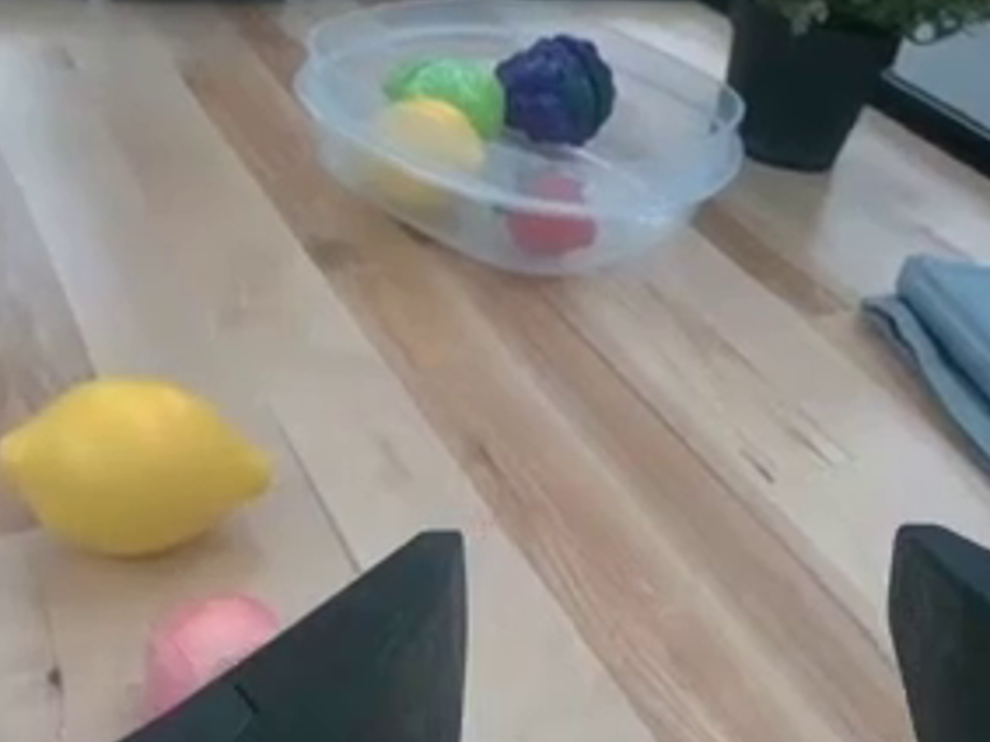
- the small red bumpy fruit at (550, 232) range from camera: 423 millimetres.
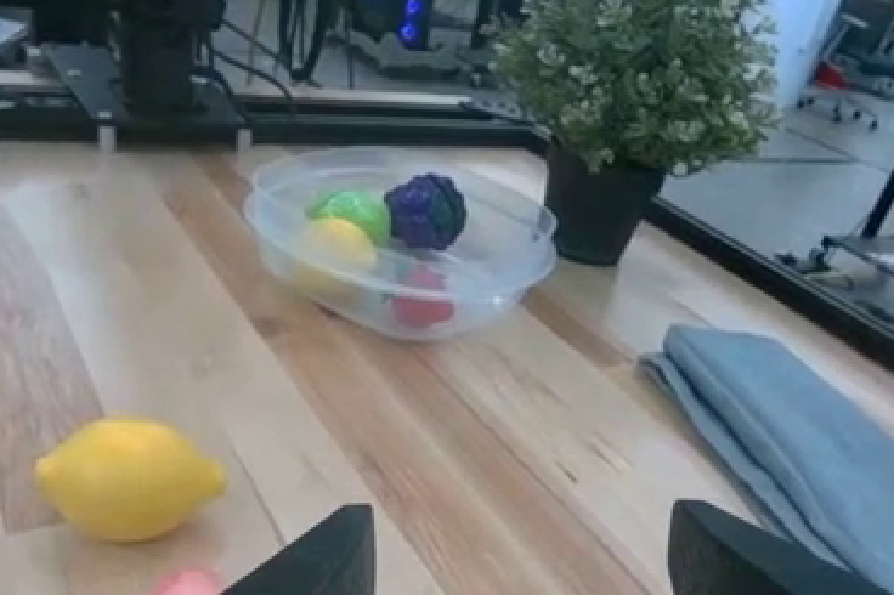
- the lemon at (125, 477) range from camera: 260 millimetres.
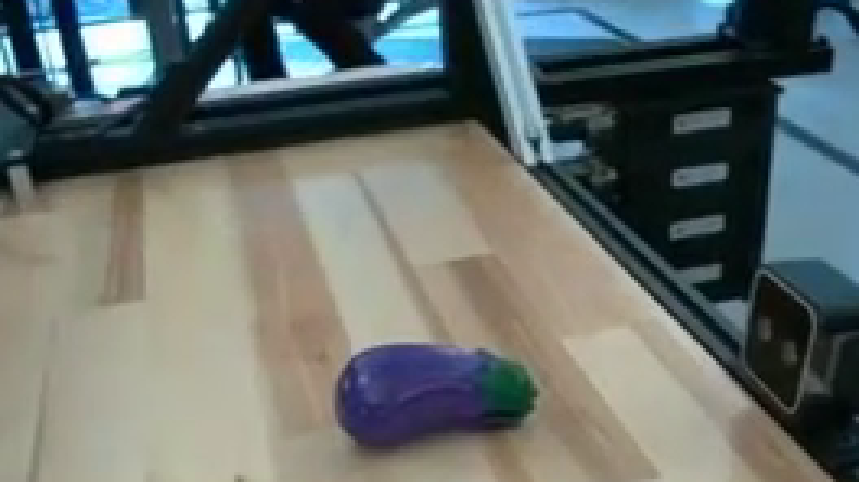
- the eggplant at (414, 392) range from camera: 398 millimetres.
